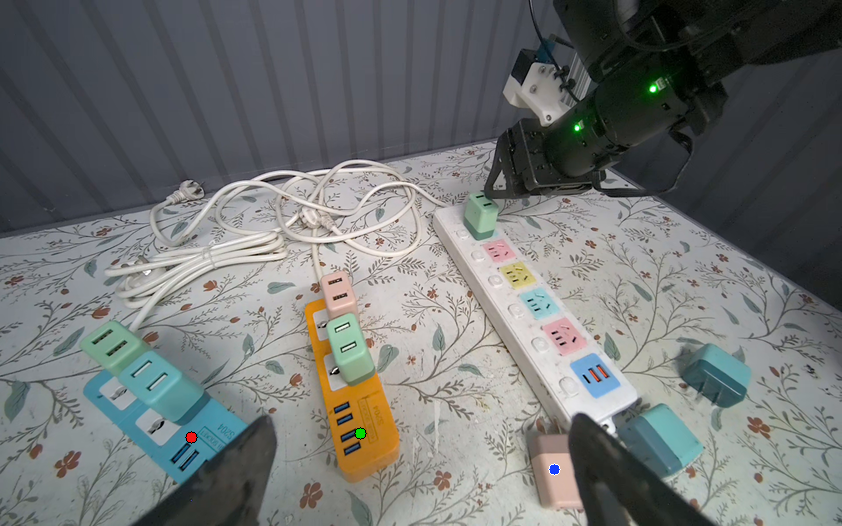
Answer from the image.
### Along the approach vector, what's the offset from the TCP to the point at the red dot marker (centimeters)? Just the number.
8.7

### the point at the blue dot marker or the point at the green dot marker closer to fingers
point at the green dot marker

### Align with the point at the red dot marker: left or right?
left

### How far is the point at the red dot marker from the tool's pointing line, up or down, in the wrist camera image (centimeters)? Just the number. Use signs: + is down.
+12.6

